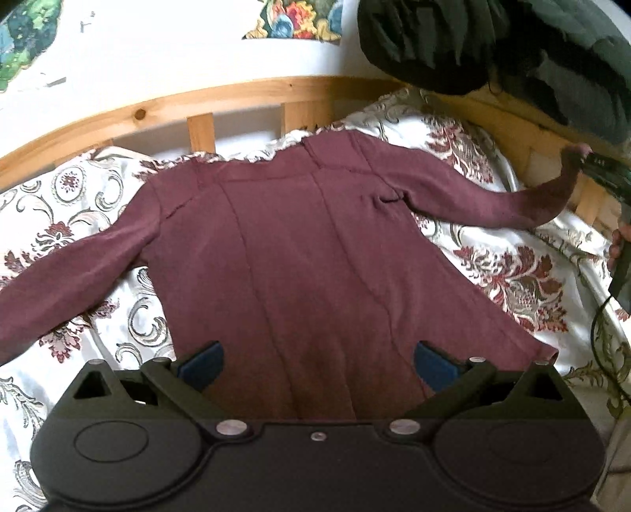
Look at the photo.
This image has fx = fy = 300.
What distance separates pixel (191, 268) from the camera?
30.0 centimetres.
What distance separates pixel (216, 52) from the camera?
42.0 centimetres.
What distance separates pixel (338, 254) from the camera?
35.4 centimetres.
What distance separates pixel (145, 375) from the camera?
7.7 centimetres.
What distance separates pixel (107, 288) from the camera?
26.9 centimetres.
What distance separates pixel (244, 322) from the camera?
26.6 centimetres.
